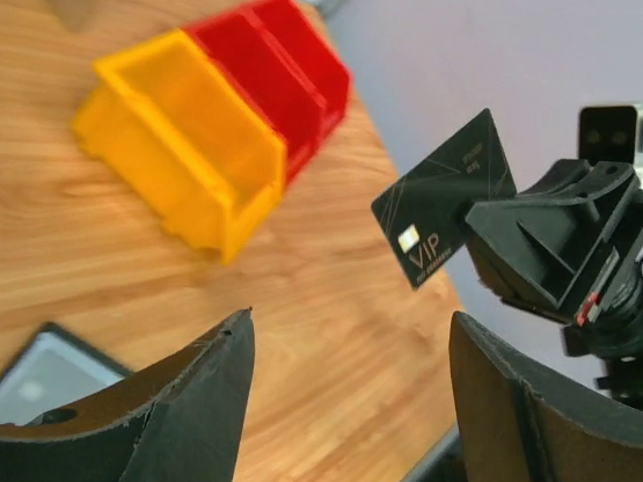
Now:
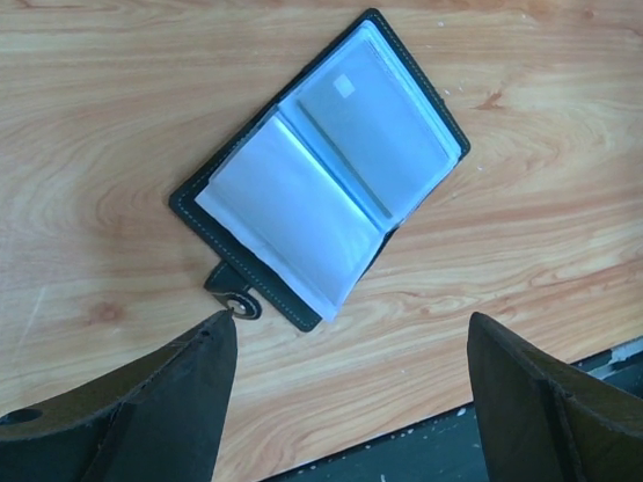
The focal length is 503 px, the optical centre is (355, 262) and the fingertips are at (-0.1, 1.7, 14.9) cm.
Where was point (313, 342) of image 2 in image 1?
out of view
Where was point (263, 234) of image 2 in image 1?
out of view
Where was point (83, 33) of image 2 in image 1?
out of view
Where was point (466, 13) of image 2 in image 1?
[137, 300]
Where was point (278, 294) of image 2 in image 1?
out of view
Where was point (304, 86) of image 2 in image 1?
out of view
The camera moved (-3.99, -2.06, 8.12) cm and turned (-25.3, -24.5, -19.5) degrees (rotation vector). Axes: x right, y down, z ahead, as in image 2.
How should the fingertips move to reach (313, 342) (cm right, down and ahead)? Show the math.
Match in image 1: out of view, so can't triangulate
Depth ≈ 29.2 cm
Right of the camera = (x − centre x) × depth ÷ focal length = (313 − 355) × 29.2 ÷ 503 = -2.4 cm
Down from the camera = (y − centre y) × depth ÷ focal length = (342 − 262) × 29.2 ÷ 503 = 4.6 cm
Offset = (right, down, depth) − fingertips = (-2.4, 4.6, 29.2) − (-0.1, 1.7, 14.9) = (-2.3, 2.9, 14.3) cm
Between the fingers? no
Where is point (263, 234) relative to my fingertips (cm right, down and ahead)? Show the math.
Match in image 1: out of view, so can't triangulate
Depth ≈ 24.6 cm
Right of the camera = (x − centre x) × depth ÷ focal length = (263 − 355) × 24.6 ÷ 503 = -4.5 cm
Down from the camera = (y − centre y) × depth ÷ focal length = (234 − 262) × 24.6 ÷ 503 = -1.4 cm
Offset = (right, down, depth) − fingertips = (-4.5, -1.4, 24.6) − (-0.1, 1.7, 14.9) = (-4.4, -3.1, 9.7) cm
Between the fingers? no
